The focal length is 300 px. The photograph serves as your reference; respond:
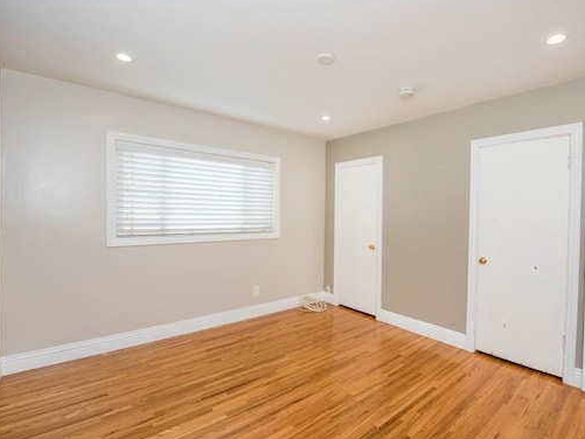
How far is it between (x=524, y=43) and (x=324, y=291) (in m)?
3.87

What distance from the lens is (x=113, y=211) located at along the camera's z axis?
321cm

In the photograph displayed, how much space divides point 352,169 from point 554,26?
2.81 metres

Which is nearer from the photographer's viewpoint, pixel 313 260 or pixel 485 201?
pixel 485 201

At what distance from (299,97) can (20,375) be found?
3.40 meters

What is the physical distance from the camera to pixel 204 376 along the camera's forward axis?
269 centimetres

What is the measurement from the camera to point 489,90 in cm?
258

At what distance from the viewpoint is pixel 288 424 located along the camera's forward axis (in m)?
2.04

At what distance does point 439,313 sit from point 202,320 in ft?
8.93

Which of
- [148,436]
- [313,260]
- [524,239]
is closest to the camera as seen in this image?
[148,436]

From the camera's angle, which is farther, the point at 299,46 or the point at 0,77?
the point at 0,77

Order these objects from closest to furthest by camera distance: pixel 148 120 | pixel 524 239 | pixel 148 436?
pixel 148 436
pixel 524 239
pixel 148 120

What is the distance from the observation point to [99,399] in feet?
7.92

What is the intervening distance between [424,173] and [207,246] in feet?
8.92

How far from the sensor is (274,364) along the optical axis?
2.84 meters

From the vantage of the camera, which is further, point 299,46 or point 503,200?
point 503,200

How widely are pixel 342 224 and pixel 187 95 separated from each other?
2.61 metres

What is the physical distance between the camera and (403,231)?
364cm

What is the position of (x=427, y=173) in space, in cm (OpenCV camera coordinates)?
(159, -54, 337)

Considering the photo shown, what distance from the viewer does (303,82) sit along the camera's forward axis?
2.66 meters

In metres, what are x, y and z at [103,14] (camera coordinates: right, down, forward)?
(-1.10, -1.21, 1.91)

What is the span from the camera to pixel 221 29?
77.5 inches

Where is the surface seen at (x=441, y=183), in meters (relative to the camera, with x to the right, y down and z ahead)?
(1.69, -0.40, 3.24)
